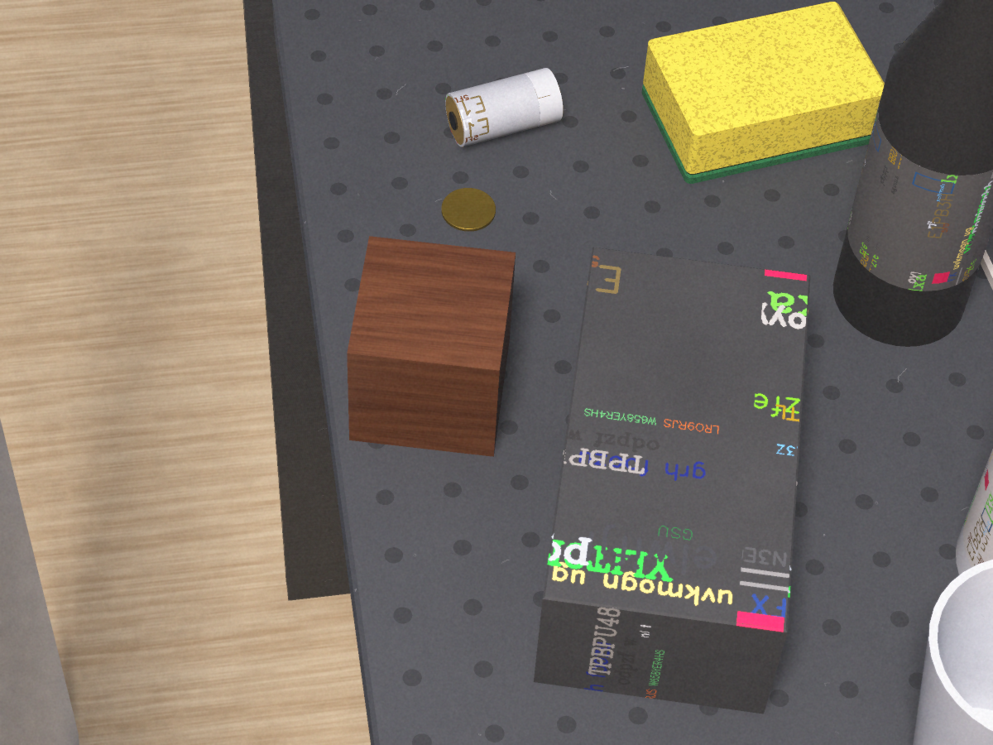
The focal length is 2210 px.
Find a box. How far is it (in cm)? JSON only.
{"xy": [678, 483], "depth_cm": 85.6}
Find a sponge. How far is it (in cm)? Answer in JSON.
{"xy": [761, 91], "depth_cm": 102.2}
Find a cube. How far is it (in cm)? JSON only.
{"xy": [429, 346], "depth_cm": 89.6}
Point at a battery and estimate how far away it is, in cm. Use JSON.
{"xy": [504, 107], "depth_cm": 102.8}
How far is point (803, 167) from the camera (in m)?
1.04
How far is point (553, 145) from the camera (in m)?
1.05
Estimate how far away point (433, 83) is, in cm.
106.7
